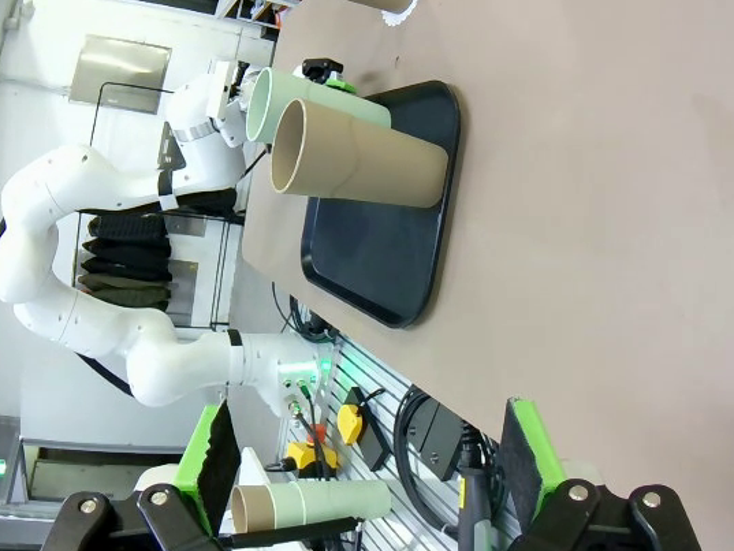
The depth gap between the point at (611, 473) and the farther point at (141, 12) is 321.7 cm.
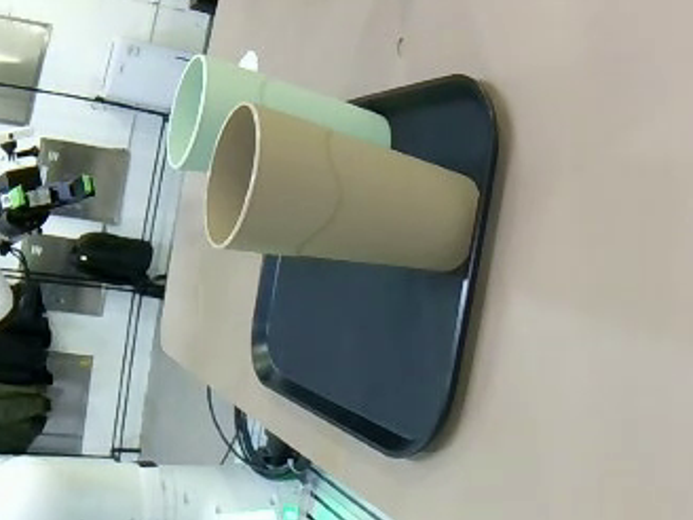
The depth gap between the point at (594, 432) and the farther point at (115, 96) is 359.8 cm.
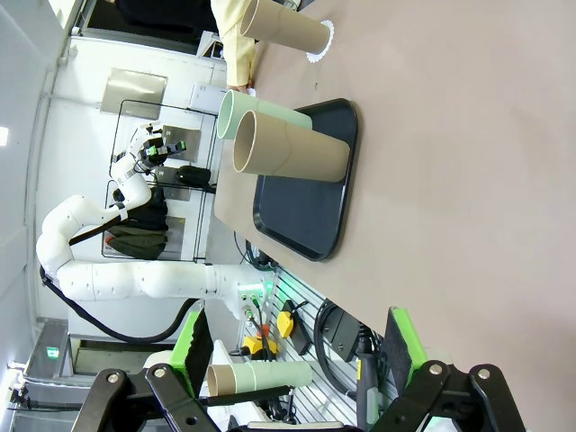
The depth gap between the point at (495, 167) and the farther point at (256, 287) is 71.4 cm.
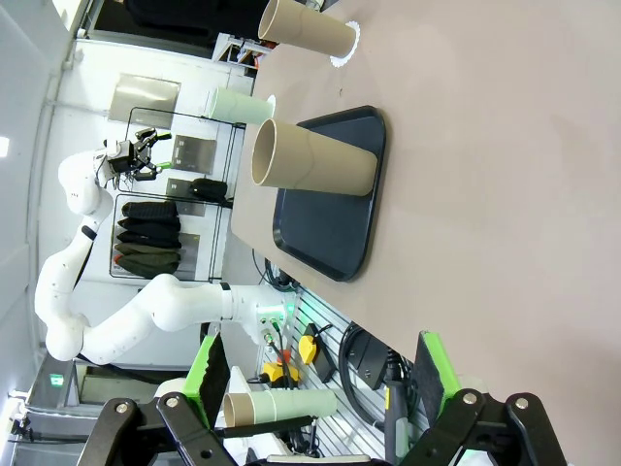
The depth gap between the point at (290, 37) and the farther point at (156, 38) is 298.0 cm.
